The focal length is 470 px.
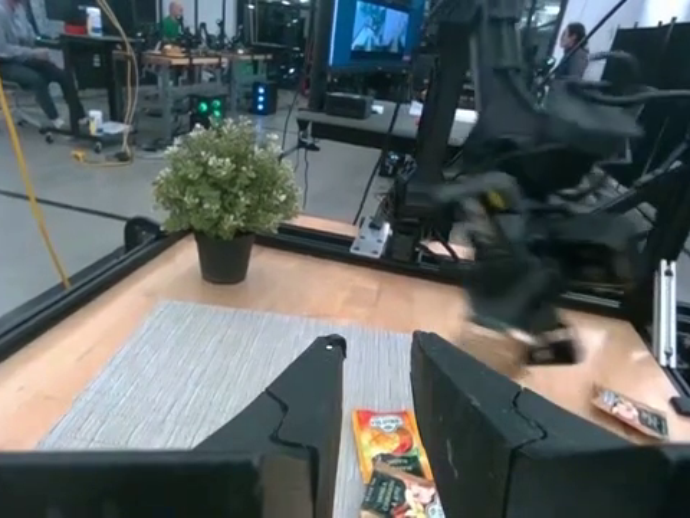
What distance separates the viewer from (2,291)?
6.615ft

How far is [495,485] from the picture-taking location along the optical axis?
64mm

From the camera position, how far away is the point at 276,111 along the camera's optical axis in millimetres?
5589

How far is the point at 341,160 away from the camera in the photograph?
444.3cm

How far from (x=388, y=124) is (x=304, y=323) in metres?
0.82

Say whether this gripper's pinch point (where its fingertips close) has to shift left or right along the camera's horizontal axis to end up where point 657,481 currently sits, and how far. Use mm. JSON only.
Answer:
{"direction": "right", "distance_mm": 18}

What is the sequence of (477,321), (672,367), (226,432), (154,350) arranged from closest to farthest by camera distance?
1. (226,432)
2. (477,321)
3. (154,350)
4. (672,367)

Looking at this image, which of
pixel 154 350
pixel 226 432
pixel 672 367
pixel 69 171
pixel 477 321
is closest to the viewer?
pixel 226 432

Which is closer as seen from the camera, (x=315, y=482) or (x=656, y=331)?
(x=315, y=482)

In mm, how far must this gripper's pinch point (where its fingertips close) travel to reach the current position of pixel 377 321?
521

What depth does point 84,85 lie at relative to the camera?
399.2 centimetres

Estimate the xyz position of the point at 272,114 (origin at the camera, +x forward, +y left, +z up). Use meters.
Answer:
(5.530, 0.871, 1.720)

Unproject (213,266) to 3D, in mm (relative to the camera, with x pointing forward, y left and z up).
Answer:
(644, 184, -11)

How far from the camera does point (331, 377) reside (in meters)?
0.08

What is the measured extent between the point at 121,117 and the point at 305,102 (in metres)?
3.64

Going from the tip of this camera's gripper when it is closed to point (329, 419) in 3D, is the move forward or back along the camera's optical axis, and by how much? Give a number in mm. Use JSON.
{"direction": "back", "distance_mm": 36}

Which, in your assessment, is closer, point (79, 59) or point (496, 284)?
point (496, 284)

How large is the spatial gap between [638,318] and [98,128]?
172.72 inches

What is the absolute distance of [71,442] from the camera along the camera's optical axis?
38.0 cm

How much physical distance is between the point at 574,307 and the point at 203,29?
190.24 inches

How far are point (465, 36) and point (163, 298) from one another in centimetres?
50.3

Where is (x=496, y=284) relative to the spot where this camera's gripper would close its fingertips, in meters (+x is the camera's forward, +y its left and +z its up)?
(0.236, -0.105, 0.002)

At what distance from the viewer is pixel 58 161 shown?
3739 mm

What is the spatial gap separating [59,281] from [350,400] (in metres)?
2.17

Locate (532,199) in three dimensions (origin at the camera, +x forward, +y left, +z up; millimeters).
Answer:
(388, -154, 49)

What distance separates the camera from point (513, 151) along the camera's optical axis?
0.39 m

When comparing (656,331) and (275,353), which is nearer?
(275,353)
